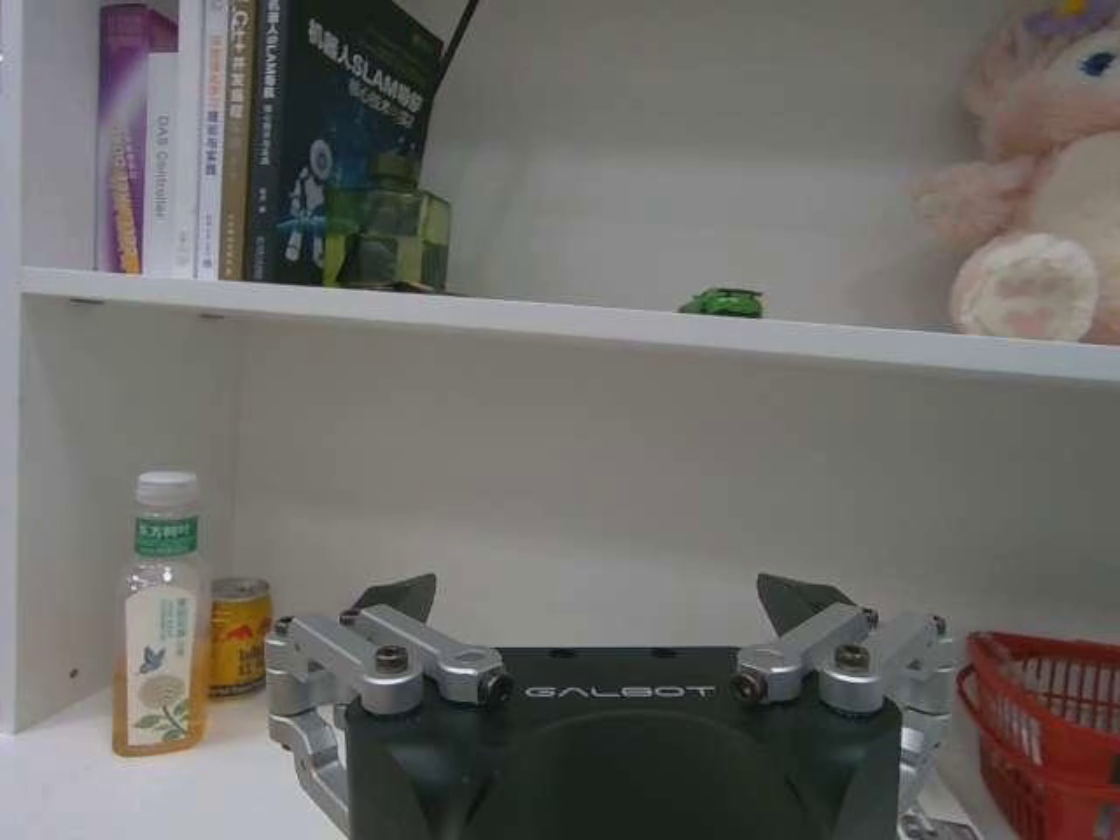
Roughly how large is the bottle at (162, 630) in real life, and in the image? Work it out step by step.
True span ≈ 20.3 cm
Opposite edges: (159, 752), (167, 472)
Apparent span = √((167 − 159)² + (752 − 472)²) = 280 px
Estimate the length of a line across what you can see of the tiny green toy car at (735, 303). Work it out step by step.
True span ≈ 5.0 cm
Opposite edges: (688, 303), (762, 303)
Apparent span = 762 − 688 = 74 px
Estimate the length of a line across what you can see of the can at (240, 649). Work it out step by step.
True span ≈ 9.8 cm
Opposite edges: (239, 696), (242, 578)
Apparent span = √((242 − 239)² + (696 − 578)²) = 118 px
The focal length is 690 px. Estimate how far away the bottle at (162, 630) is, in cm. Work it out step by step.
Distance = focal length × true span ÷ apparent span = 690 × 20.3 ÷ 280 = 50.0 cm
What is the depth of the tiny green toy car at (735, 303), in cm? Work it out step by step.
Distance = focal length × true span ÷ apparent span = 690 × 5.0 ÷ 74 = 46.6 cm
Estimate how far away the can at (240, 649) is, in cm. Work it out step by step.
Distance = focal length × true span ÷ apparent span = 690 × 9.8 ÷ 118 = 57.3 cm
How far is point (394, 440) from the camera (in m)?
0.683
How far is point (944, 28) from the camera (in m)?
0.560
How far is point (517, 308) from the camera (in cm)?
40.7
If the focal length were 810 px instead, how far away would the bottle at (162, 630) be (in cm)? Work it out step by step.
Distance = focal length × true span ÷ apparent span = 810 × 20.3 ÷ 280 = 58.7 cm
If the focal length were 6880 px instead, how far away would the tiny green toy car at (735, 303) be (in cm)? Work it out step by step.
Distance = focal length × true span ÷ apparent span = 6880 × 5.0 ÷ 74 = 464.9 cm
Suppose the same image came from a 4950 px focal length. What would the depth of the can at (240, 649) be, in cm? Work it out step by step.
Distance = focal length × true span ÷ apparent span = 4950 × 9.8 ÷ 118 = 411.1 cm
